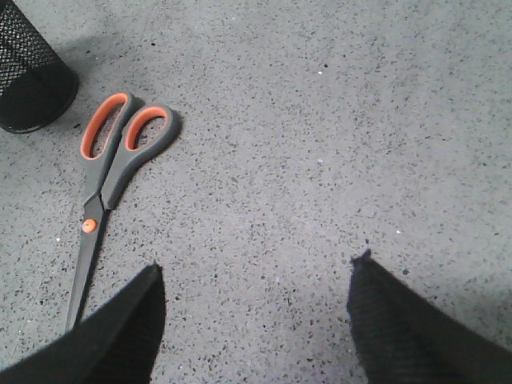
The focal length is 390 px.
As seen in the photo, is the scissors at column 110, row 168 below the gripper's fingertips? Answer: no
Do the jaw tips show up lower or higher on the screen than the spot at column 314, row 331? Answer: higher
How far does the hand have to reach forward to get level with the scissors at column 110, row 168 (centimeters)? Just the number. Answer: 18.6
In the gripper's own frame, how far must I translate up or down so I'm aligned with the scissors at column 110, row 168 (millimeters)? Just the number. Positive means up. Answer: -23
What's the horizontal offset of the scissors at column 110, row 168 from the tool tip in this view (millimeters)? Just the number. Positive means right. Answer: -110
